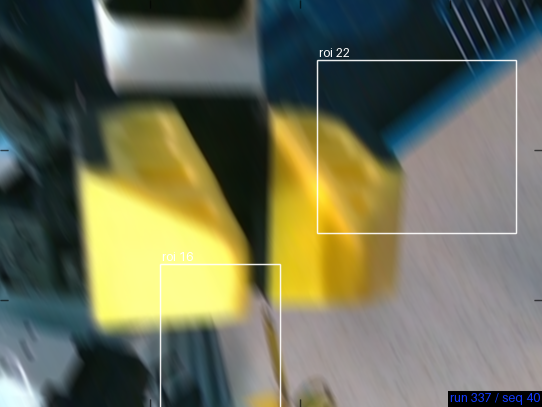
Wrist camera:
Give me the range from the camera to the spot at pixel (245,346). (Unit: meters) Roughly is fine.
around 0.54 m
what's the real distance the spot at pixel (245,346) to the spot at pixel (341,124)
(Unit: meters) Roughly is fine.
around 0.44 m
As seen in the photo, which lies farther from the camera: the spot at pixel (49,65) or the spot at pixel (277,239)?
the spot at pixel (49,65)
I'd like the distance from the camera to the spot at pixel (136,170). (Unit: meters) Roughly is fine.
around 0.10 m
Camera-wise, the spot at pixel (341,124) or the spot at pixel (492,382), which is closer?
the spot at pixel (341,124)
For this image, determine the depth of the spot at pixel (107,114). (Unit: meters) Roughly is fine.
around 0.12 m
